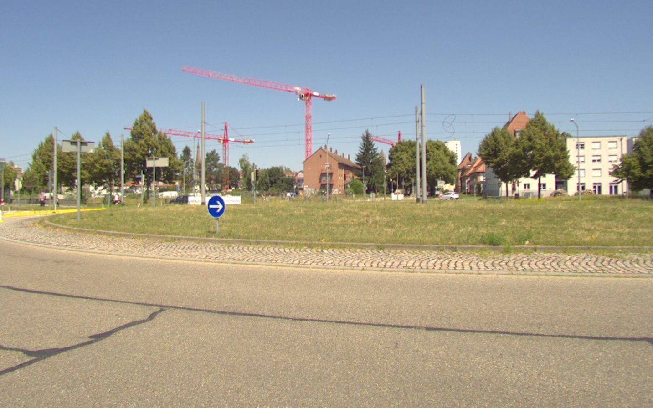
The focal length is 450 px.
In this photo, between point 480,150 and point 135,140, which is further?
point 480,150

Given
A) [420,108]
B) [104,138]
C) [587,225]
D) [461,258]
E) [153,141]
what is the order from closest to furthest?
[461,258] < [587,225] < [420,108] < [153,141] < [104,138]

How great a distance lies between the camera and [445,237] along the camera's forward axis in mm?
10575

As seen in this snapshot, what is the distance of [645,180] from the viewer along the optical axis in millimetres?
64764

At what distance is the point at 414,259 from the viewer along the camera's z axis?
8.78 metres

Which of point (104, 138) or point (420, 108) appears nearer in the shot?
point (420, 108)

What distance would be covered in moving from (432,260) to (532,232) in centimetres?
489

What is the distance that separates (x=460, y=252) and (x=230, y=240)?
208 inches

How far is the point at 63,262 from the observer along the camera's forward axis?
9.08 m

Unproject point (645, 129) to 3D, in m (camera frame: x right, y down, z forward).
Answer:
(42.69, -9.89, 65.10)

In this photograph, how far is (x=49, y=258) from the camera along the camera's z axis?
9640 mm

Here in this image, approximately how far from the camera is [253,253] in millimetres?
9383

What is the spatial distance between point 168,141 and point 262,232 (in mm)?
64640

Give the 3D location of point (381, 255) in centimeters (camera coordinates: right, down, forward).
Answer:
(108, 100, 933)

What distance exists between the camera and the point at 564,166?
61864 mm

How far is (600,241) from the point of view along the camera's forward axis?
33.1 feet

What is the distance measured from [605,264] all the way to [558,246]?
1320 millimetres

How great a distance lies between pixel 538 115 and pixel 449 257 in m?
63.8

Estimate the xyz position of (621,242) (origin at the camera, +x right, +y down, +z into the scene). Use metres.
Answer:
(5.94, 0.75, 9.87)

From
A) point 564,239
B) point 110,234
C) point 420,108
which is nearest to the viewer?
point 564,239

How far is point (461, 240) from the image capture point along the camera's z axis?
10.4 metres

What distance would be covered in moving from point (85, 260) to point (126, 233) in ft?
11.8

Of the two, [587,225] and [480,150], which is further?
[480,150]
